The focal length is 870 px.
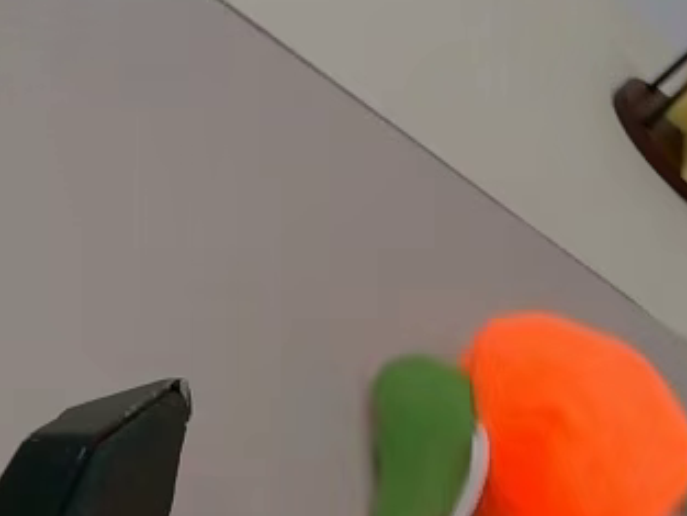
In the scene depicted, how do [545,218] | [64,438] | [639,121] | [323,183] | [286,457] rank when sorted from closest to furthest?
[64,438] → [286,457] → [323,183] → [545,218] → [639,121]

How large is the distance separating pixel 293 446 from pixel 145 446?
113 millimetres

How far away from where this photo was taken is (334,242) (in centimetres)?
26.0

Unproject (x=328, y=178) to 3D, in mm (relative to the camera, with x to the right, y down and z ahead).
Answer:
(-5, -25, 281)

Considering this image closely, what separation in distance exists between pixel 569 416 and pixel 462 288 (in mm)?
86

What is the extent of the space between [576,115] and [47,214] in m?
0.330

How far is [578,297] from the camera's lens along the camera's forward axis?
332 millimetres

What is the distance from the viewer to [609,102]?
1.684 feet

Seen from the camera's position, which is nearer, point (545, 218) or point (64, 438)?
point (64, 438)

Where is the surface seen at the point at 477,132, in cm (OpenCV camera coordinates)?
(5.7, -5.3, 37.3)

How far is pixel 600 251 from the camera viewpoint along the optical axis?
0.372 m

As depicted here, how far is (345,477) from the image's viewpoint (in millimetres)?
200

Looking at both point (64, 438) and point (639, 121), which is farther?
point (639, 121)

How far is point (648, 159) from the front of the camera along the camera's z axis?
19.24 inches

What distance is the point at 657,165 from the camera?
19.16 inches

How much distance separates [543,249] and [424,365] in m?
0.135

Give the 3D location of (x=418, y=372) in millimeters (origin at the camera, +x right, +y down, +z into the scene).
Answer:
(19, 29, 221)

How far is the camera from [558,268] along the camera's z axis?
0.338 m

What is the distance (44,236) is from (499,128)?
24.1cm

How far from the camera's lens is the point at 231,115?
10.73 inches

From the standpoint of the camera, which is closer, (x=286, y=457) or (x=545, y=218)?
(x=286, y=457)

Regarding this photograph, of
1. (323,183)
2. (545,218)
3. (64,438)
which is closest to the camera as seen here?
(64,438)

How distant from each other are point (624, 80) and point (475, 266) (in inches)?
12.47
